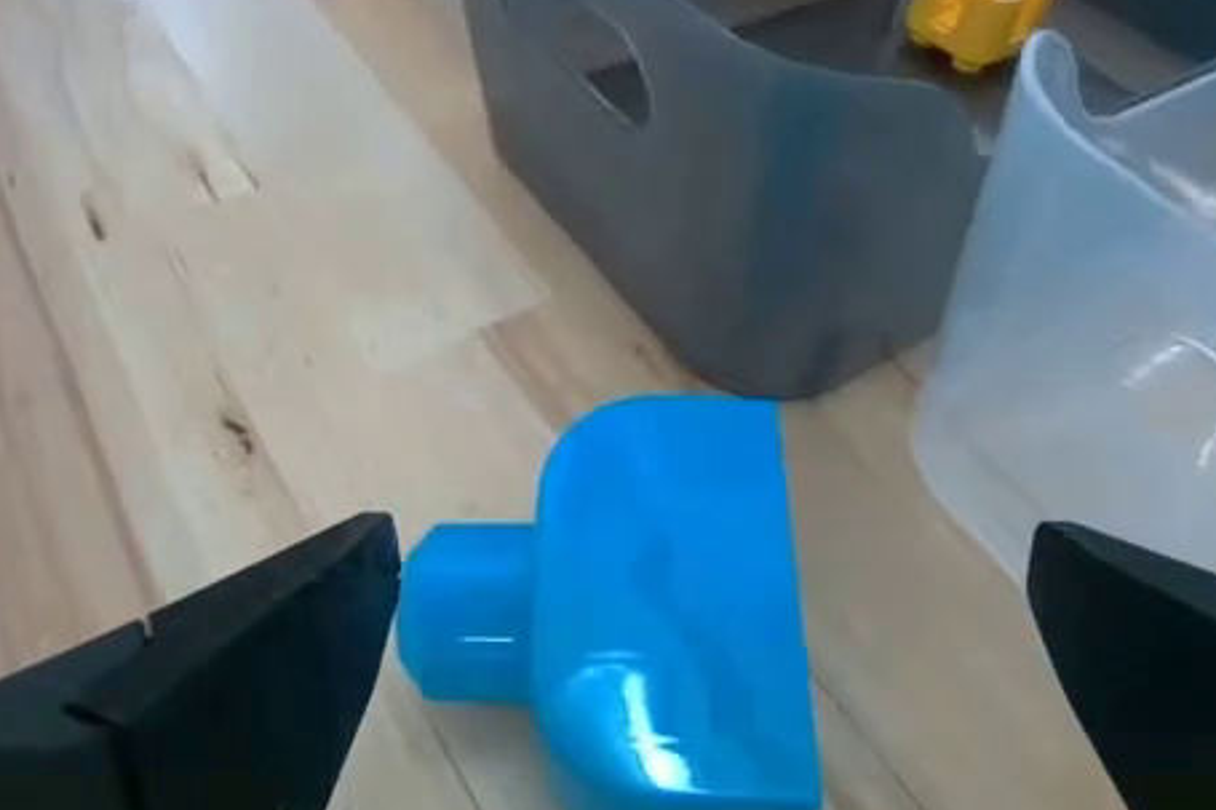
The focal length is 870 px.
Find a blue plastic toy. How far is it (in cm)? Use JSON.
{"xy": [610, 616], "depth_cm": 11.9}
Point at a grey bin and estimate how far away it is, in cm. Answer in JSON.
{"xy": [738, 143], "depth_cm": 13.1}
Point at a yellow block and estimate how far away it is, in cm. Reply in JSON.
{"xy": [966, 17], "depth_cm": 24.9}
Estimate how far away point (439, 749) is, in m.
0.138
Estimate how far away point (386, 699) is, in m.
0.142
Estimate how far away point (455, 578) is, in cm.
12.3
